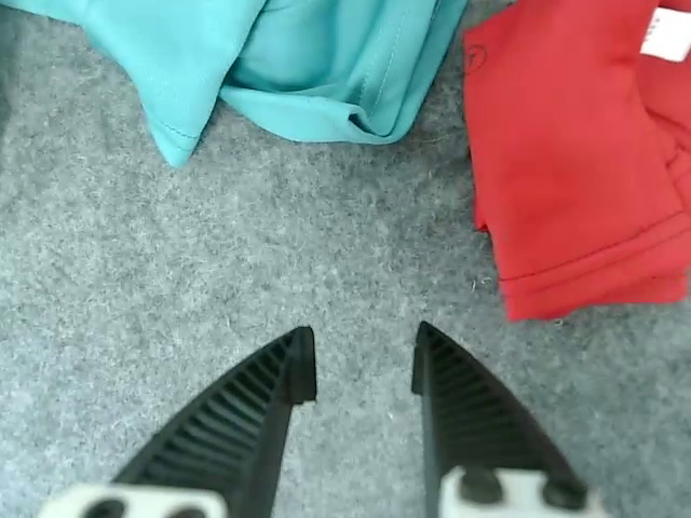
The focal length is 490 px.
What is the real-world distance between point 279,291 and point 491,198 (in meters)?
0.095

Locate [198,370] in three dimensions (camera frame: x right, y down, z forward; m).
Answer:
(-0.064, 0.049, 0.215)

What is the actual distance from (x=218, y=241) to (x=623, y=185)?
0.157 meters

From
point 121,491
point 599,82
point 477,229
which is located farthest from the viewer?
point 477,229

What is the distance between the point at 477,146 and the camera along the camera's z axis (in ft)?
0.596

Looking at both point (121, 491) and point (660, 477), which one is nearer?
point (121, 491)

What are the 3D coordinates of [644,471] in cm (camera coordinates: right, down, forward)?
(12.6, 8.8, 20.4)

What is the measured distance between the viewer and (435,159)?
199mm

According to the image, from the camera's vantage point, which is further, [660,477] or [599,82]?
[660,477]

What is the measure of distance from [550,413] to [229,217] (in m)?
0.159

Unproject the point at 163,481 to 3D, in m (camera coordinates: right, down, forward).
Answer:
(-0.029, 0.035, 0.078)

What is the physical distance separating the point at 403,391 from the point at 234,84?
0.472ft

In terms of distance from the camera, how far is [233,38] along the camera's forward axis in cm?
17.1

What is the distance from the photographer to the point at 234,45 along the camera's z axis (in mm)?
172

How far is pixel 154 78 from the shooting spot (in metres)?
0.176

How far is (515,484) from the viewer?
0.249ft

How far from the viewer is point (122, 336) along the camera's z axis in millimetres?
216

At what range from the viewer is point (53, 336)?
0.219 m

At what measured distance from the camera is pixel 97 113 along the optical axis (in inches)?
8.21

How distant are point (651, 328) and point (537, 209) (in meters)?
0.076

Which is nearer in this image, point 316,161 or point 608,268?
point 608,268

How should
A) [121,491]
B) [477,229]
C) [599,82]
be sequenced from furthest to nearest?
1. [477,229]
2. [599,82]
3. [121,491]

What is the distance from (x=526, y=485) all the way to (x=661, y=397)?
0.536 ft
